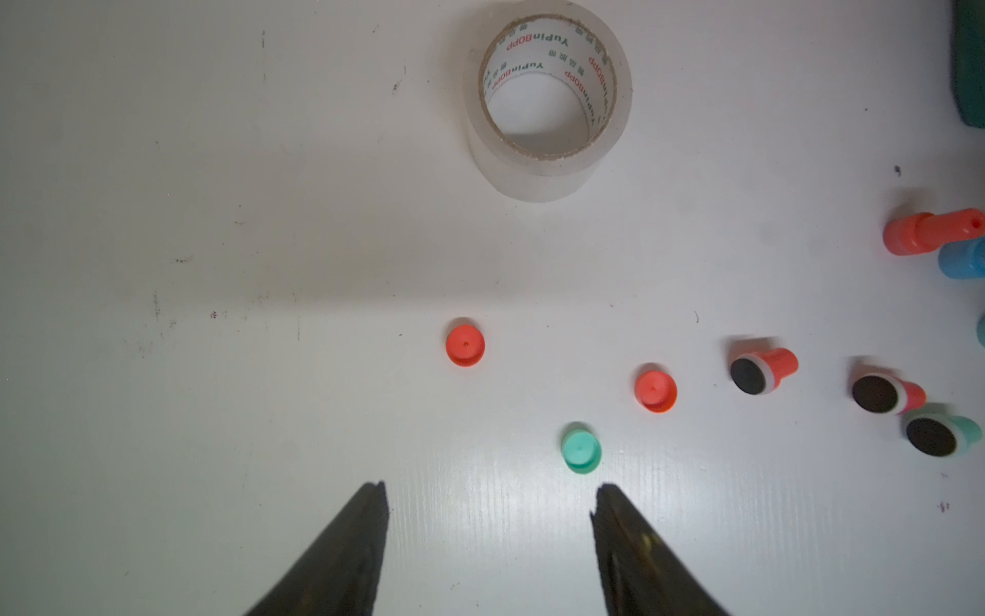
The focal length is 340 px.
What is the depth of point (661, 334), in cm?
24.0
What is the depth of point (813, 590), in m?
0.238
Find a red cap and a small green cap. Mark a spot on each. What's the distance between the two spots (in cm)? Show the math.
Red cap: at (467, 343), depth ≈ 23.4 cm
Small green cap: at (579, 445), depth ≈ 23.4 cm
Offset in the image plane ≈ 10.1 cm
Depth offset = 23.4 - 23.4 = 0.0 cm
Distance = √(offset in the image plane² + depth offset²) = √(10.1² + 0.0²) = 10.1 cm
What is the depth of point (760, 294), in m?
0.243
